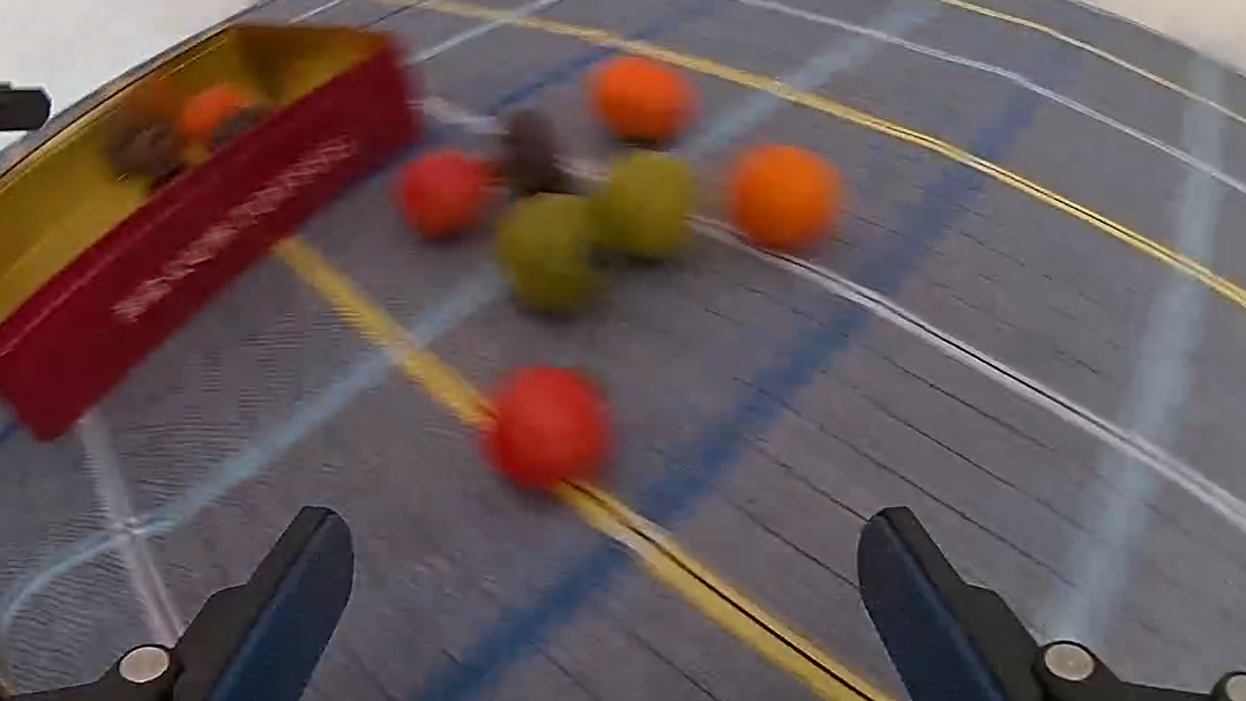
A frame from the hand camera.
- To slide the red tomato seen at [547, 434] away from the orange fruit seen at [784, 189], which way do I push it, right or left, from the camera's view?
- left
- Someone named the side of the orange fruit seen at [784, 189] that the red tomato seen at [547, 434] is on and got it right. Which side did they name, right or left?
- left
